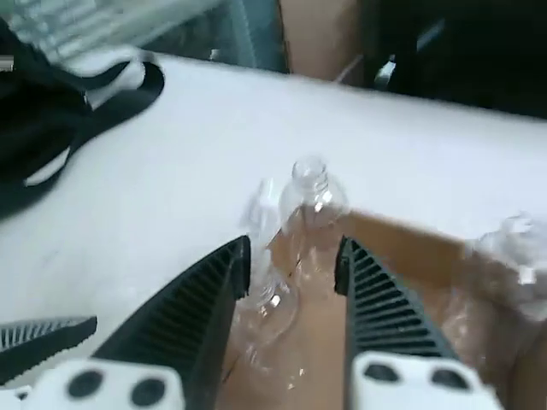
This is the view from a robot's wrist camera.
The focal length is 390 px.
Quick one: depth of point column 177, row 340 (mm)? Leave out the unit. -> 91
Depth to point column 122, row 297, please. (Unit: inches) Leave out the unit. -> 13.1
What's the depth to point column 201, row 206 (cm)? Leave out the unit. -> 40.4
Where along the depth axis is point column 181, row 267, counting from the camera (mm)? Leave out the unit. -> 346
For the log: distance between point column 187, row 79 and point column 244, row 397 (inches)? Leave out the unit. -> 20.9
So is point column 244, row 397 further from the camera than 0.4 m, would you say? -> no
